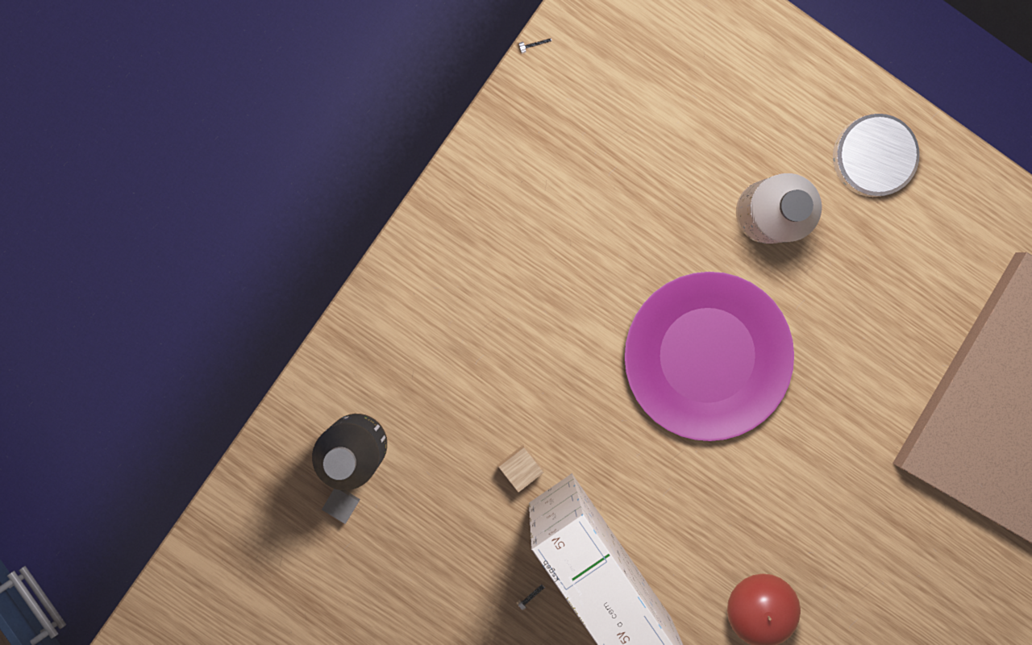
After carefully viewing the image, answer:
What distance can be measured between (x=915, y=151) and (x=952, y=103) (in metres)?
0.75

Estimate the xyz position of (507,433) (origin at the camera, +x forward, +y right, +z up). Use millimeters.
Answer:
(1847, -9, -117)

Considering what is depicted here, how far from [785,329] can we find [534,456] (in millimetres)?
296

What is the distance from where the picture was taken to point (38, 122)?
2.51m

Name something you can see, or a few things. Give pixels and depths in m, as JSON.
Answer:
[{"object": "block", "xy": [341, 505], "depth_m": 1.831}]

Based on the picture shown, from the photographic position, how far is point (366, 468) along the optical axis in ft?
5.58

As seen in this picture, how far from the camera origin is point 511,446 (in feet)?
6.06

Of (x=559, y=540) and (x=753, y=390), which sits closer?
(x=559, y=540)

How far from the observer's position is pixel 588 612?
60.82 inches

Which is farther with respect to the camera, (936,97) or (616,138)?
(936,97)

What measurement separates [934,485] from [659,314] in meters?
0.33

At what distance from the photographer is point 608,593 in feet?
5.07

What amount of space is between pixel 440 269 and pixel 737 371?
1.085 ft

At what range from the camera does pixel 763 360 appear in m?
1.84

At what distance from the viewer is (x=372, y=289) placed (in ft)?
6.04

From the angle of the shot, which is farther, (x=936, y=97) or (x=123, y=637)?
(x=936, y=97)

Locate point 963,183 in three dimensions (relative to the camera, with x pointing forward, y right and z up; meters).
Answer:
(1.838, 0.471, 0.146)

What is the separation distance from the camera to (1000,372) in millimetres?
1802
